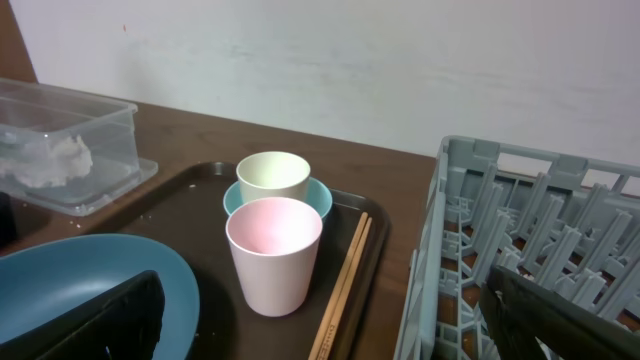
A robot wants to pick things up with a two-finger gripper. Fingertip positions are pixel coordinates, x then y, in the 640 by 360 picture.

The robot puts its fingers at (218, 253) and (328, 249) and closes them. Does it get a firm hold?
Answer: Yes

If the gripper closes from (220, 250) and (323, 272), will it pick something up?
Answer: Yes

